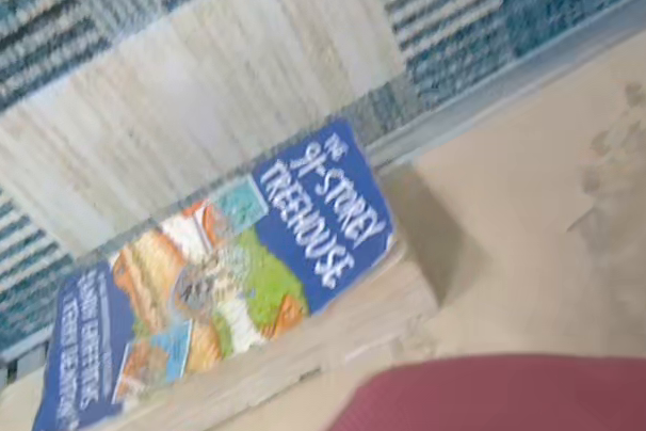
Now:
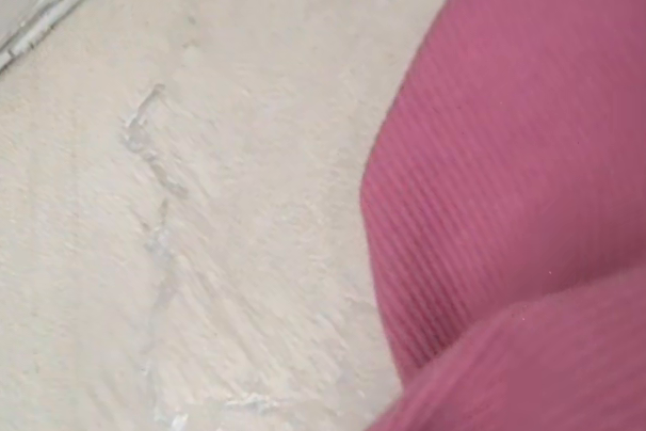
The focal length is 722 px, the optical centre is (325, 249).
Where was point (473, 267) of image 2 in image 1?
out of view
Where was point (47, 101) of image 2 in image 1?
out of view
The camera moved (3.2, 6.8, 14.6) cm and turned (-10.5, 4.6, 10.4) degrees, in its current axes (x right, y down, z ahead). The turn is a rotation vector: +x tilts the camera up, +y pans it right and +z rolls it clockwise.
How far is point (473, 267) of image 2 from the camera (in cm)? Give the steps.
In image 1: out of view, so can't triangulate
Estimated depth ≈ 10.9 cm
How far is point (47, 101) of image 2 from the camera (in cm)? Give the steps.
In image 1: out of view, so can't triangulate
Estimated depth ≈ 19.8 cm
